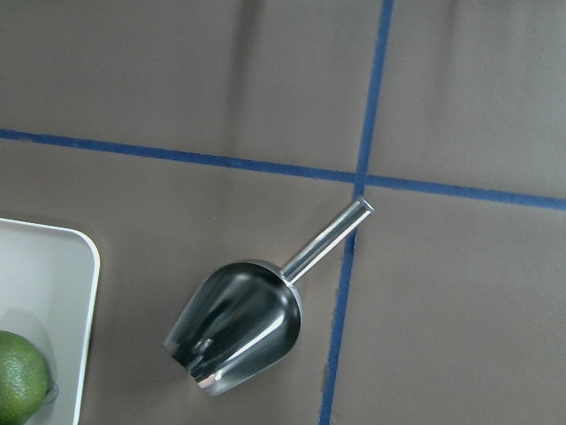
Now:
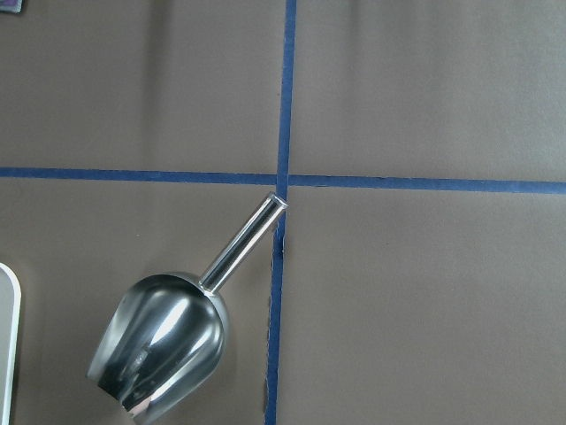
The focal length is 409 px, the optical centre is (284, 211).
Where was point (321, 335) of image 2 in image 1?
[383, 328]
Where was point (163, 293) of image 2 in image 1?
[245, 279]
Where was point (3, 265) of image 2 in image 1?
[83, 234]
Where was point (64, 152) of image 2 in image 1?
[146, 130]
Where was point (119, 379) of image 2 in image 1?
[192, 352]
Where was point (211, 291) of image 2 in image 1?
[291, 282]
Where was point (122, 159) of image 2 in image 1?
[204, 143]
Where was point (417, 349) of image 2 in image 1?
[473, 350]
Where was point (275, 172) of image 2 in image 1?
[354, 171]
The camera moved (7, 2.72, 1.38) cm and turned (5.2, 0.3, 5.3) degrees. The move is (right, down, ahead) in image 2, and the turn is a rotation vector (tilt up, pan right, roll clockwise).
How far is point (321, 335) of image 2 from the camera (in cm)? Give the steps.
Same point in image 1: (383, 328)
Lens distortion: small
Without the rotation = (383, 328) rotated by (-5.2, -0.3, -5.3) degrees = (396, 359)
Parallax in x = 396 - 321 = 75 px
Pixels from centre = 396 - 284 = 112 px
Depth = (focal length · move right - pixels from centre · move ahead) / parallax = (409 · 7 - 112 · 1.38) / 75 = (2863 - 154.56) / 75 = 2708.44 / 75 = 36.1 cm
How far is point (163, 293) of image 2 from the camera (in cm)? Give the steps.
Same point in image 1: (245, 279)
Lens distortion: small
Without the rotation = (245, 279) rotated by (-5.2, -0.3, -5.3) degrees = (250, 321)
Parallax in x = 250 - 163 = 87 px
Pixels from centre = 250 - 284 = -34 px
Depth = (focal length · move right - pixels from centre · move ahead) / parallax = (409 · 7 - (-34) · 1.38) / 87 = (2863 - (-46.92)) / 87 = 2909.92 / 87 = 33.4 cm
